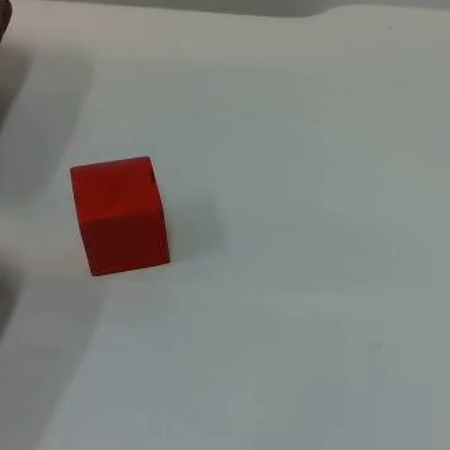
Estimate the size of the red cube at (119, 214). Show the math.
Real size ≈ 6.6 cm
Opposite edges: (111, 162), (129, 268)
Size in pixels = √((129 - 111)² + (268 - 162)²) = 108 px
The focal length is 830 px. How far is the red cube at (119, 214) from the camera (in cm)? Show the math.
Depth = focal length · real size / size in pixels = 830 · 6.6 / 108 = 50.7 cm
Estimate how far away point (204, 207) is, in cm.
55.8
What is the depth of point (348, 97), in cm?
63.9
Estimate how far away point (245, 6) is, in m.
0.742
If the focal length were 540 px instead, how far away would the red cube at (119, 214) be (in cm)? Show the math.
Depth = focal length · real size / size in pixels = 540 · 6.6 / 108 = 33.0 cm
